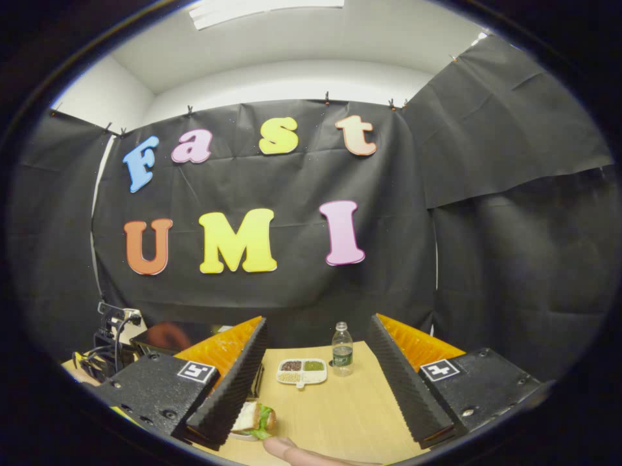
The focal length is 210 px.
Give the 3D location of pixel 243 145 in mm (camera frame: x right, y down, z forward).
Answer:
(-339, -501, 927)

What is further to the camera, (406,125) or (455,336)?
(406,125)

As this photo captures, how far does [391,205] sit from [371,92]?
927 millimetres

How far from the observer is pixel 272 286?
0.864 meters

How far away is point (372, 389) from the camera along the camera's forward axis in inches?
16.69

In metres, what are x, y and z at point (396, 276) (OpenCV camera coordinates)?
(0.402, 0.229, 0.909)

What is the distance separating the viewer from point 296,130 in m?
0.967

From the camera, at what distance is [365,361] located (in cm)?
60.1

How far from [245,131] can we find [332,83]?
0.724m

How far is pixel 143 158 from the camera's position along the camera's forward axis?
0.808 metres

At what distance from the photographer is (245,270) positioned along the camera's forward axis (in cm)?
86.5

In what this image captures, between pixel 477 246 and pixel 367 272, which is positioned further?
pixel 367 272

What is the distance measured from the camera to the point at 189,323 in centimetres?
75.9

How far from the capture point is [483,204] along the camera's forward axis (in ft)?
1.886

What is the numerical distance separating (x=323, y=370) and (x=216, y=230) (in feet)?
2.564

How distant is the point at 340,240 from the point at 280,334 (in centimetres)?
55.6

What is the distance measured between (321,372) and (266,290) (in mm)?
456

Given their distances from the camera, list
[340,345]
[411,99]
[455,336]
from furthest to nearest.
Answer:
[411,99], [455,336], [340,345]

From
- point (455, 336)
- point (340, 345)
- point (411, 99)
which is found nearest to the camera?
point (340, 345)

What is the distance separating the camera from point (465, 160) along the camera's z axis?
2.042ft

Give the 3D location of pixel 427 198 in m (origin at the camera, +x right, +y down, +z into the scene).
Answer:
(0.586, -0.201, 0.927)

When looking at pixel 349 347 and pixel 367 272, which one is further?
pixel 367 272

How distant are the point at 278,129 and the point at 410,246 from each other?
939mm
